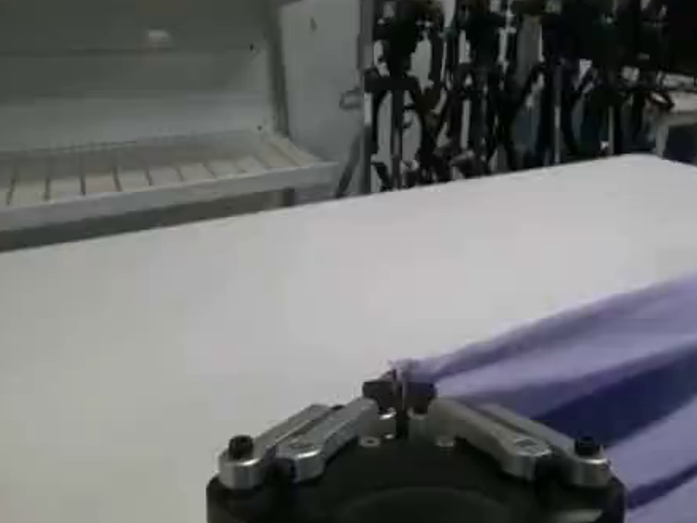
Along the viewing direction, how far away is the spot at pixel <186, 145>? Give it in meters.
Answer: It's about 1.25 m away.
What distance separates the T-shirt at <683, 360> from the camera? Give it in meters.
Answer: Roughly 0.34 m.
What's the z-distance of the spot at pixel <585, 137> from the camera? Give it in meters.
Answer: Estimated at 1.49 m.
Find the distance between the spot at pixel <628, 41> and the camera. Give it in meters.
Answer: Around 1.48 m.
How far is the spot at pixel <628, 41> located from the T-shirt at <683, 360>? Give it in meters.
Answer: They're about 1.46 m apart.
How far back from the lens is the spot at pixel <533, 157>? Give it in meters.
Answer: About 1.63 m from the camera.
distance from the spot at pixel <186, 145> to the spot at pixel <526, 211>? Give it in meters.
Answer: Roughly 0.86 m.
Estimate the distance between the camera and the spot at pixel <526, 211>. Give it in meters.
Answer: I'd say 0.68 m.
